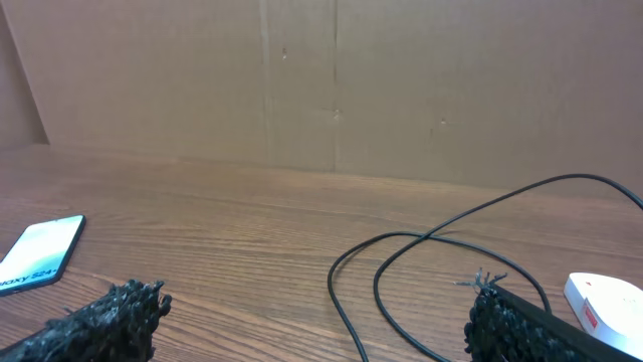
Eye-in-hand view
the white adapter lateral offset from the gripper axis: 26.7cm right
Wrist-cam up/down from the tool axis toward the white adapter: down
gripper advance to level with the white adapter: 15.8cm
